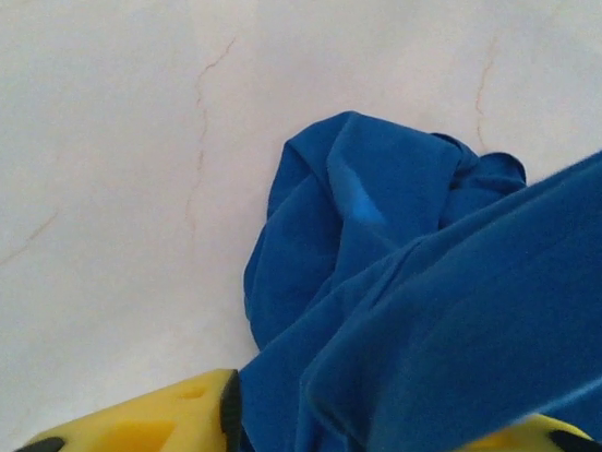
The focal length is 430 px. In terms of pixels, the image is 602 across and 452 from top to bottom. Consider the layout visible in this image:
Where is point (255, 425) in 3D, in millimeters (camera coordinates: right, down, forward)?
(-23, 101, 216)

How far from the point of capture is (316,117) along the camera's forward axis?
0.39m

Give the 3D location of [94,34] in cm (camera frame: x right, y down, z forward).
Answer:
(-19.5, -18.0, 40.1)

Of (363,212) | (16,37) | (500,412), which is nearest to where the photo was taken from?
(500,412)

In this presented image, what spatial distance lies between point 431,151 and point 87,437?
1.051 feet

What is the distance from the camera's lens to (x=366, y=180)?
335 millimetres

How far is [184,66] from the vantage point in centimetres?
39.7

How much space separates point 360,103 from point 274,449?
0.30 metres

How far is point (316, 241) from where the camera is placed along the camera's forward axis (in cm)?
29.3

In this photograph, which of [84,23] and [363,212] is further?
[84,23]

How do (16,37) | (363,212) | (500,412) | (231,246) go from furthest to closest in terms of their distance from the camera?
(16,37) → (231,246) → (363,212) → (500,412)

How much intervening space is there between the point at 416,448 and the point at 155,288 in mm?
282

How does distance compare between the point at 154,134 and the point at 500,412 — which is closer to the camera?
the point at 500,412

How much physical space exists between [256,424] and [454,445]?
6.87 inches

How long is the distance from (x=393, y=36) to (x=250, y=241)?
0.26m

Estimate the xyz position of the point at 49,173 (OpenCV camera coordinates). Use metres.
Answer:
(-0.204, -0.043, 0.345)

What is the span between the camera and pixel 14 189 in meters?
0.34

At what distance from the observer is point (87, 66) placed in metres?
0.39

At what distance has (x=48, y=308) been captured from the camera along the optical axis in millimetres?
305

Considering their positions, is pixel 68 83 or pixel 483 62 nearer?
pixel 68 83

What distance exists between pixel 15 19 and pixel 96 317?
301 millimetres

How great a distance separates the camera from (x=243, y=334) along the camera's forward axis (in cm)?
31.0

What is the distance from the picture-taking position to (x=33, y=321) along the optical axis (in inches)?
11.83
